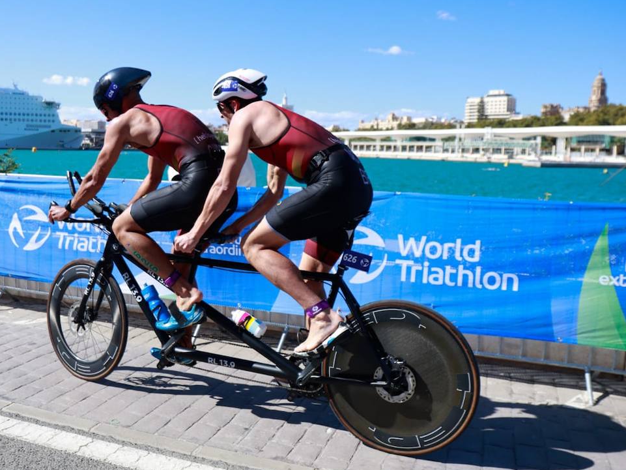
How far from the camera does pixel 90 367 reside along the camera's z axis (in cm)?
455

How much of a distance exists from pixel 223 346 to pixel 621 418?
117 inches

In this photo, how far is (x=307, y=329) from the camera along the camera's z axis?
3766 millimetres

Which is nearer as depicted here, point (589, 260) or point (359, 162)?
point (359, 162)

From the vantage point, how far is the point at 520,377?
16.9 feet

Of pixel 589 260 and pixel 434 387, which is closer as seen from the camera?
pixel 434 387

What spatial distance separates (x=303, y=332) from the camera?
3767 millimetres

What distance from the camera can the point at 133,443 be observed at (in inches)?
142

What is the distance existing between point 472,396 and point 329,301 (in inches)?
35.5

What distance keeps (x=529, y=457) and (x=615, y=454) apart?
51 cm

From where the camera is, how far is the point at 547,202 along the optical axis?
16.2 ft

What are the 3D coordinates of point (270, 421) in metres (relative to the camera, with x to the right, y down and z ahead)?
(-0.28, 1.18, 4.04)

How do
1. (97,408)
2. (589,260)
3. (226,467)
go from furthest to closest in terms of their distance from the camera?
1. (589,260)
2. (97,408)
3. (226,467)

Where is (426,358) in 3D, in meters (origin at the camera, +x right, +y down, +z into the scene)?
(0.61, 0.67, 3.51)

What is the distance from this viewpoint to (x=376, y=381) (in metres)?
3.57

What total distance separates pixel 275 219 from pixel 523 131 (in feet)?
262

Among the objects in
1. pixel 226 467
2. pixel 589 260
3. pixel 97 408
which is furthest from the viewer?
pixel 589 260

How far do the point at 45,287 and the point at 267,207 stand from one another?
3.66 meters

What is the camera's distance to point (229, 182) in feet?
11.5

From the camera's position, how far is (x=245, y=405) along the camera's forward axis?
430 cm

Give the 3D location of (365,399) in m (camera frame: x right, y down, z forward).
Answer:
(0.29, 0.92, 3.63)

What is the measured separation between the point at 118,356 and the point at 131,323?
1.85 metres

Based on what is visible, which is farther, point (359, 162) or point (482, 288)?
point (482, 288)
